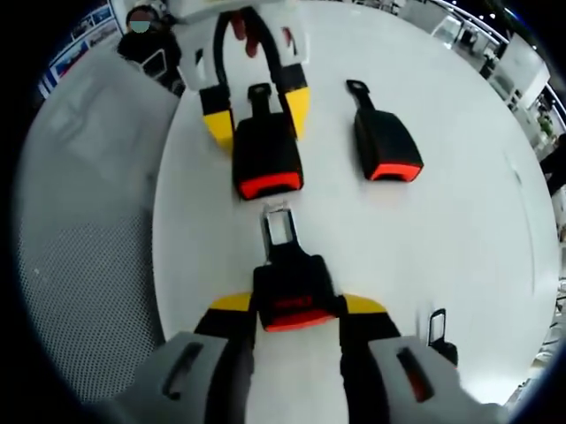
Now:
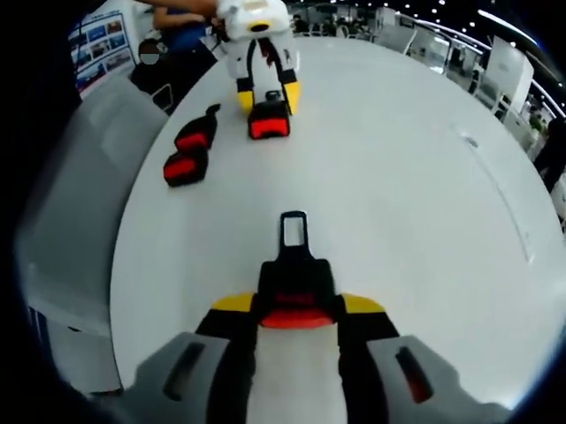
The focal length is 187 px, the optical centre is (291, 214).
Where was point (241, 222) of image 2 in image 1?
hidden
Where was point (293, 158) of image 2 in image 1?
[418, 223]
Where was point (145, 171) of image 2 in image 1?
[165, 213]
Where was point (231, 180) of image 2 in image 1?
[353, 260]
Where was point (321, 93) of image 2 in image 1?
[404, 95]
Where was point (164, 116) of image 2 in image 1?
[170, 98]
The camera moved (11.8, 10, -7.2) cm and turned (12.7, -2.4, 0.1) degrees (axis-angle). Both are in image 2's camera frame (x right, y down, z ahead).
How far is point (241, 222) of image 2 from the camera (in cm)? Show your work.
In image 1: hidden, so can't triangulate
Depth: about 16.5 cm
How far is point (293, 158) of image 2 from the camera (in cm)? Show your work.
In image 1: (418, 223)
Lens distortion: too large to triangulate
Depth: about 20.1 cm
